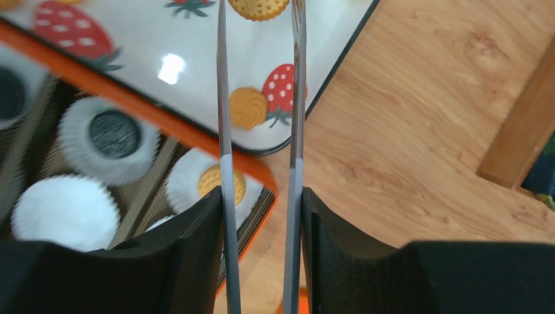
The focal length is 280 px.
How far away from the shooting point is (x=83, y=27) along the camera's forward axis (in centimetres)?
24.9

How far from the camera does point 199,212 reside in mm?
104

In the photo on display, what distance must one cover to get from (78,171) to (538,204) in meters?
0.541

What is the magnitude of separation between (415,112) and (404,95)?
25 mm

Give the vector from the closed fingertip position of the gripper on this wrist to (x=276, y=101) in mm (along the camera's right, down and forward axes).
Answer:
(7, -74, 135)

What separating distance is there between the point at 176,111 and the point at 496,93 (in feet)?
1.152

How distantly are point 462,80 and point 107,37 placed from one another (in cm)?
36.5

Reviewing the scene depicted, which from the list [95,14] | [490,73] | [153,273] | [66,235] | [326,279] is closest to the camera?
[153,273]

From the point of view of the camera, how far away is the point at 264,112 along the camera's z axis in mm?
281

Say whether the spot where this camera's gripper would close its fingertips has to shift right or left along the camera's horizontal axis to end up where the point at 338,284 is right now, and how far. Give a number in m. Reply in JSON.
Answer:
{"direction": "right", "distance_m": 0.021}

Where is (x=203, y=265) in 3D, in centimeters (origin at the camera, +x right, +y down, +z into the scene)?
(-2.6, 4.0, 10.2)

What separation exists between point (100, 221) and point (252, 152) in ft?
0.568

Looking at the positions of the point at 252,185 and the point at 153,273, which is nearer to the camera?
the point at 153,273

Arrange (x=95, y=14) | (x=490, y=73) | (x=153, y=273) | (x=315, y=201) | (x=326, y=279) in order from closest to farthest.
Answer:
(x=153, y=273) < (x=326, y=279) < (x=315, y=201) < (x=95, y=14) < (x=490, y=73)

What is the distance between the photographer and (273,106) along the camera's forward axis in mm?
285

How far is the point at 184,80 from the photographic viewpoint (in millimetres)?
270

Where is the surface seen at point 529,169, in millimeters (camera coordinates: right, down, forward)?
(265, 14, 290)

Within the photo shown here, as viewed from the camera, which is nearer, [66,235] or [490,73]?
[66,235]

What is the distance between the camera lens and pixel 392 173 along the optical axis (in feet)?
1.071

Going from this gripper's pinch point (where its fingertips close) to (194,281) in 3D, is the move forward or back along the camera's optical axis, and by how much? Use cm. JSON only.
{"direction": "back", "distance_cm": 5.8}

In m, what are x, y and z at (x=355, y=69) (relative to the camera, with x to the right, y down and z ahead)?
(0.084, -0.089, 0.291)

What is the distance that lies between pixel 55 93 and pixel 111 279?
0.245 meters

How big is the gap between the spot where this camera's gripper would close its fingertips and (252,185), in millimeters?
142

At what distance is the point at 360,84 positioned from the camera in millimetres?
296

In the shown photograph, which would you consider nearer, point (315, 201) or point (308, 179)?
point (315, 201)

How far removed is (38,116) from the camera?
0.226 meters

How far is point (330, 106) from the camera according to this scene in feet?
0.977
